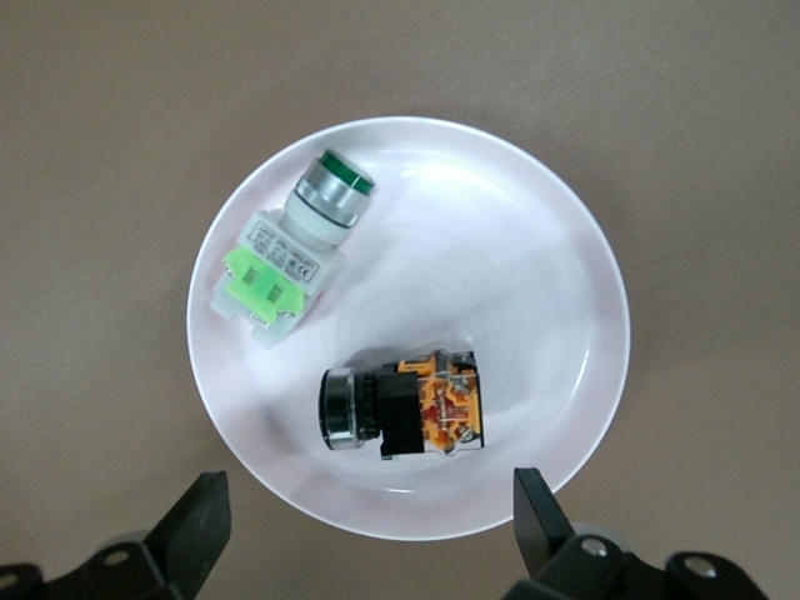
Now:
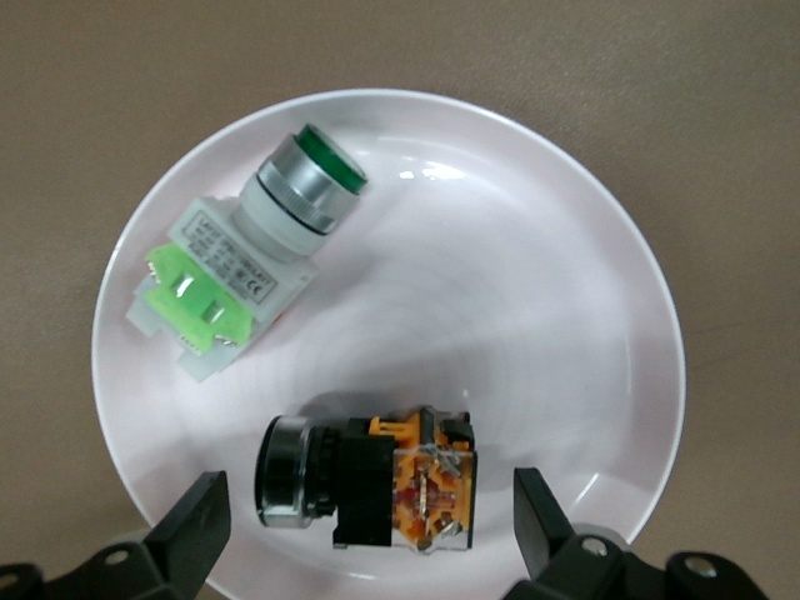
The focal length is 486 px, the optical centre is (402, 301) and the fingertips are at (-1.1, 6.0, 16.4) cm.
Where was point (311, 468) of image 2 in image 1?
[359, 402]
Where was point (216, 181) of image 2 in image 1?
[265, 198]
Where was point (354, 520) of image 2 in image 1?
[394, 437]
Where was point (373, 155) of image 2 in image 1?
[377, 165]
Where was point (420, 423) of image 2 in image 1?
[436, 360]
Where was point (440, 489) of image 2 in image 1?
[455, 405]
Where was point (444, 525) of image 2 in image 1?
[462, 432]
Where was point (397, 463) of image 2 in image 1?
[421, 388]
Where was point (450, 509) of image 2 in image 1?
[465, 419]
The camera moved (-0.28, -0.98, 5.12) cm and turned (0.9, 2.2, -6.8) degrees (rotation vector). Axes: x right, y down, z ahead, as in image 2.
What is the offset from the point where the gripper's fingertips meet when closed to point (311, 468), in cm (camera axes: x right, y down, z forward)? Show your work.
In image 1: (359, 402)
Lens distortion: small
With the camera's turn undone = (359, 402) rotated by (-0.9, -2.2, 6.8) degrees = (328, 403)
Shift in y = 403 - 468 = -65 px
Pixels from centre = 403 - 301 = 102 px
Depth = (focal length × move down - pixels from centre × move ahead) / shift = (486 × (-0.98) - 102 × 5.12) / (-65) = (-476.28 - 522.24) / (-65) = -998.52 / (-65) = 15.4 cm
Right of the camera = (x - centre x) × depth / focal length = (311 - 402) × 15.4 / 486 = -2.9 cm
Down from the camera = (y - centre y) × depth / focal length = (468 - 301) × 15.4 / 486 = 5.3 cm
Offset = (right, down, depth) - fingertips = (-2.9, 5.3, 15.4) - (-1.1, 6.0, 16.4) = (-1.8, -0.7, -1.0) cm
Between the fingers? yes
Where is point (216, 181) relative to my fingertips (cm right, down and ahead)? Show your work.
In image 1: (265, 198)
Lens distortion: small
With the camera's turn undone = (265, 198) rotated by (-0.9, -2.2, 6.8) degrees = (258, 188)
Shift in x = 258 - 216 = 42 px
Pixels from centre = 258 - 402 = -144 px
Depth = (focal length × move right - pixels from centre × move ahead) / shift = (486 × (-0.28) - (-144) × 5.12) / 42 = (-136.08 - (-737.28)) / 42 = 601.2 / 42 = 14.3 cm
Right of the camera = (x - centre x) × depth / focal length = (216 - 402) × 14.3 / 486 = -5.5 cm
Down from the camera = (y - centre y) × depth / focal length = (181 - 301) × 14.3 / 486 = -3.5 cm
Offset = (right, down, depth) - fingertips = (-5.5, -3.5, 14.3) - (-1.1, 6.0, 16.4) = (-4.4, -9.5, -2.1) cm
Between the fingers? no
